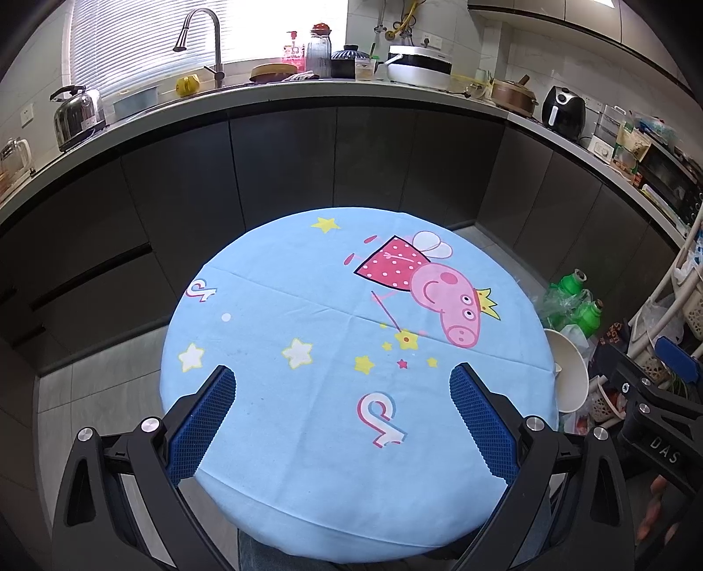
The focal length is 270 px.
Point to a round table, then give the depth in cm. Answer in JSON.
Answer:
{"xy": [272, 439], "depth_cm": 24.0}

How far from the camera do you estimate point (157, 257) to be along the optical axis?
2.465 feet

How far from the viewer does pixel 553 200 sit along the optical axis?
1.018 m

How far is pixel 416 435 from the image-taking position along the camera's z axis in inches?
9.86

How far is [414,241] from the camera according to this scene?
0.470m

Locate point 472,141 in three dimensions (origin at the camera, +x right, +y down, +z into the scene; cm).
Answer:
(63.2, -76.1, 107.1)

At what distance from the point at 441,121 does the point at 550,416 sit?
1120mm

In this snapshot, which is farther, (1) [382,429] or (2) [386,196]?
(2) [386,196]

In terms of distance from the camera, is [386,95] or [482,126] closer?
[386,95]

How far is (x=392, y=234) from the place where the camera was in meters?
0.480

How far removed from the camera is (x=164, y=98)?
2.388ft

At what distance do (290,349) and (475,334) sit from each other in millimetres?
246

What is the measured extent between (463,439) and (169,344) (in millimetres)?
378

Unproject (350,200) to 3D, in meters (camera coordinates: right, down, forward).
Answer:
(0.022, -0.373, 1.014)

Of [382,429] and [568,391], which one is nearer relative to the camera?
[382,429]

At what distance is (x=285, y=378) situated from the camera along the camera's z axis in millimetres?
289

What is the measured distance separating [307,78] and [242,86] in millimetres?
301

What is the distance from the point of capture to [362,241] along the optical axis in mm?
461
